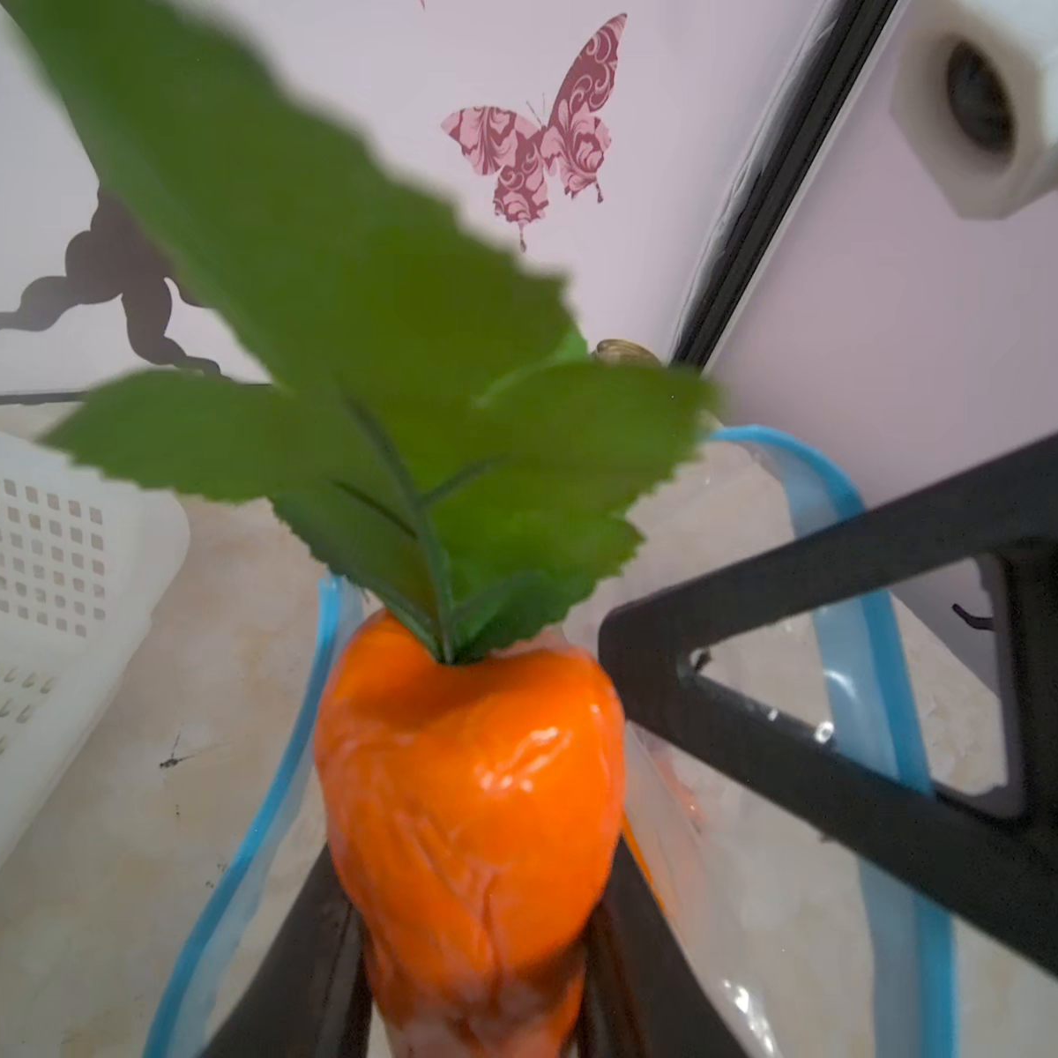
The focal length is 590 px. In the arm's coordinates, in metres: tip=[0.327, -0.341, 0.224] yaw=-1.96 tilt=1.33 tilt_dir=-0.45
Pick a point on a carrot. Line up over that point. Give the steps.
Carrot: at (470, 762)
Where the gripper would land: (460, 844)
Gap right in the image ≈ -0.008 m
Gap up in the image ≈ -0.007 m (as if seen from straight overhead; perspective puts the point's pixel above the landing spot)
Image right, in the arm's axes = (cos(yaw), sin(yaw)) = (cos(-1.96), sin(-1.96)) = (-0.379, -0.925)
Image up, in the arm's axes = (-sin(yaw), cos(yaw)) = (0.925, -0.379)
Move = gap right * image right + gap up * image up = -0.008 * (-0.379, -0.925) + (-0.007) * (0.925, -0.379) = (-0.003, 0.010) m
New position = tip + move = (0.327, -0.341) + (-0.003, 0.010) = (0.324, -0.331) m
Length of the move = sqrt((-0.003)^2 + 0.010^2) = 0.010 m
Lined up before moving (within 0.02 m)? 0.010 < 0.02, so yes
